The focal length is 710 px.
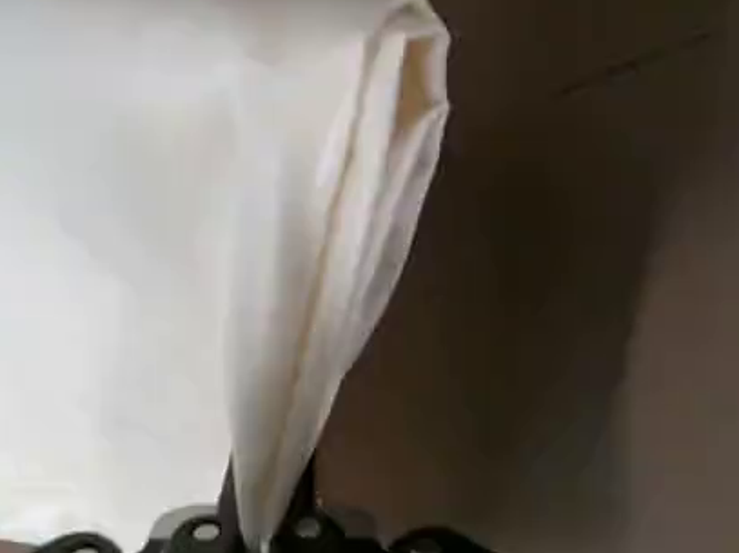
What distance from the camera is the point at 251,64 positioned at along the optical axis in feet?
0.46

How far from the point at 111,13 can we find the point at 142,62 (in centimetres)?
1.2

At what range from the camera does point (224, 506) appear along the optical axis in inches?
4.81

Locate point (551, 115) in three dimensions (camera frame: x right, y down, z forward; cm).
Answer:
(4.2, -3.8, 16.5)

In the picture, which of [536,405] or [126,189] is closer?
[126,189]

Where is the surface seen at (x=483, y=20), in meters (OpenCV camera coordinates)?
(0.025, -0.057, 0.154)

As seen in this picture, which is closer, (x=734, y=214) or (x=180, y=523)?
(x=180, y=523)

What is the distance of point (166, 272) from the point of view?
0.594 feet

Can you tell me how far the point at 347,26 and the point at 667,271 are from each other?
10.5 cm

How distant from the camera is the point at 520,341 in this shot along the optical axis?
20.5cm

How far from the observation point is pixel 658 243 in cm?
18.0

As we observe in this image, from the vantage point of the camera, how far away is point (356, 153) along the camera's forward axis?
0.14 meters

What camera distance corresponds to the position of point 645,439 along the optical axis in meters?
0.22

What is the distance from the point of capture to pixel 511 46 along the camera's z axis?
0.16 meters

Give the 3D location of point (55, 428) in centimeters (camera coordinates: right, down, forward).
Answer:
(-9.7, 4.7, 21.3)

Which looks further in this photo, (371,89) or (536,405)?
(536,405)

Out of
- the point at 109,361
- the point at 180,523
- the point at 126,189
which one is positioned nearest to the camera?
the point at 180,523

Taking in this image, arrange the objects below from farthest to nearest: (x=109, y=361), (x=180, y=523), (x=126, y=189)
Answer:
(x=109, y=361), (x=126, y=189), (x=180, y=523)

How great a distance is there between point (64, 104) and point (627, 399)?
172mm

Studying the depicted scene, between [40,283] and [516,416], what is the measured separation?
0.474 feet

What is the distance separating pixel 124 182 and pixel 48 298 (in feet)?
0.15

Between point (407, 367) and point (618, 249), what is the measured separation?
7.0 centimetres

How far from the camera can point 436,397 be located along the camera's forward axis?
222 millimetres
